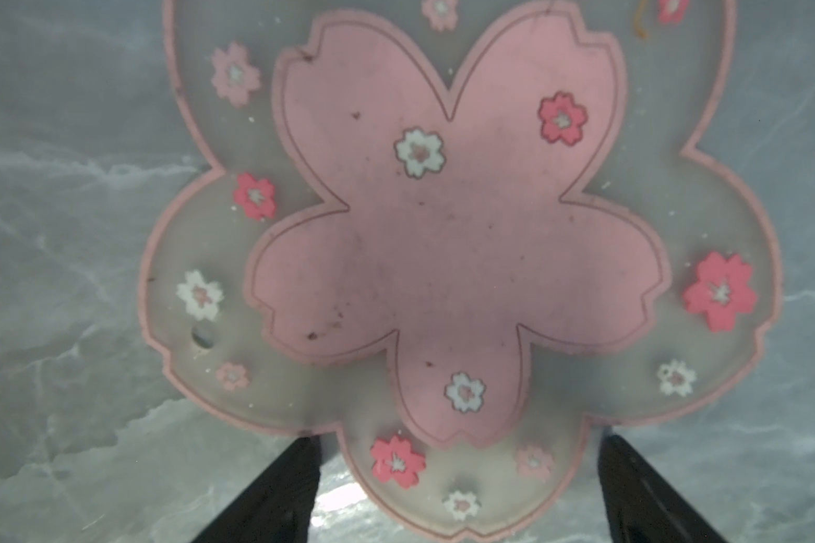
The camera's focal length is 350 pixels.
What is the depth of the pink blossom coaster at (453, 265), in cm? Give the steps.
Physical span ≈ 15.3 cm
Opposite edges: (147, 247), (776, 247)
Apparent span = 776 − 147 = 629 px
Depth = focal length × physical span ÷ apparent span = 350 × 15.3 ÷ 629 = 8.5 cm
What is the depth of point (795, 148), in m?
0.080
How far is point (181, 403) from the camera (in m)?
0.095
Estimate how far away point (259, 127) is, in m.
0.080
